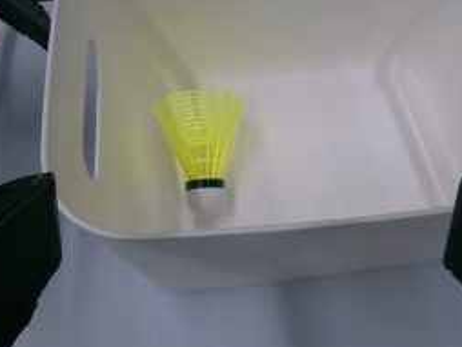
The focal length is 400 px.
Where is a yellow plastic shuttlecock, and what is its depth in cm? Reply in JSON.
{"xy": [197, 113], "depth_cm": 26.5}
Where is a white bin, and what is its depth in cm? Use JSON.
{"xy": [350, 28], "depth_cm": 30.7}
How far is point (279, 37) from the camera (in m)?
0.306
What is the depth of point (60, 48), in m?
0.173
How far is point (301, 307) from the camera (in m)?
0.255
